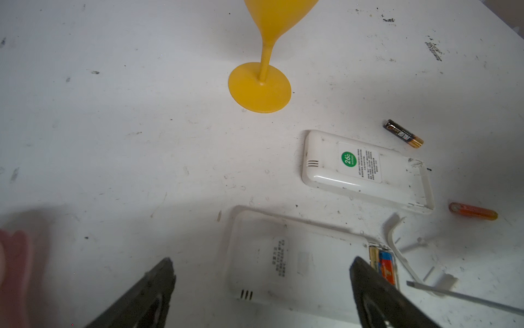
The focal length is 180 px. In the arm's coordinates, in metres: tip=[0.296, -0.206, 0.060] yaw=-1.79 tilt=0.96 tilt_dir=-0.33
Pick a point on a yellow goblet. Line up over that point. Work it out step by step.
Yellow goblet: pixel (259, 84)
Going straight down, the gripper lands at: (250, 265)
Gap right in the picture ≈ 0.008 m
Gap up in the picture ≈ 0.173 m
Picture right, in the arm's axes = (cos(yaw), sin(yaw)) = (cos(-1.79), sin(-1.79)) = (-0.217, -0.976)
Picture up, in the arm's axes = (-sin(yaw), cos(yaw)) = (0.976, -0.217)
Move = gap right · picture right + gap up · picture up = 0.008 · (-0.217, -0.976) + 0.173 · (0.976, -0.217) = (0.167, -0.045) m
New position = tip + move = (0.296, -0.206) + (0.167, -0.045) = (0.463, -0.251) m
Length of the move = √(0.167² + (-0.045)²) = 0.173 m
Lined up before moving (within 0.02 m)? 0.173 ≥ 0.02, so no
